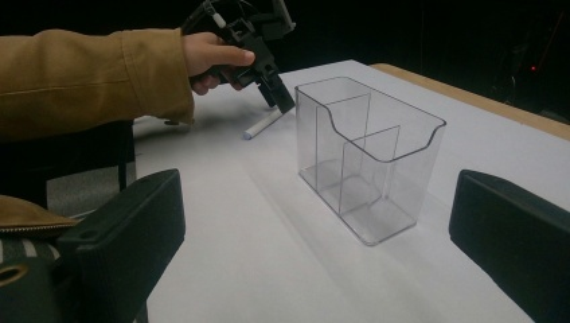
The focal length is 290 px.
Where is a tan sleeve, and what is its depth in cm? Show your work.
Position in the image: (82, 81)
Opposite edges: (88, 37), (97, 124)
Apparent size = sqrt((97 - 88)^2 + (124 - 37)^2) = 87 px
Actual size ≈ 9.8 cm
Depth = focal length * actual size / apparent size = 290 * 9.8 / 87 = 32.7 cm
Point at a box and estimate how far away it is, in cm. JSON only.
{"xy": [369, 137], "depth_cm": 24.6}
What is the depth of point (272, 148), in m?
0.386
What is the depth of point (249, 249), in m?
0.247
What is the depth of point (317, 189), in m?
0.297
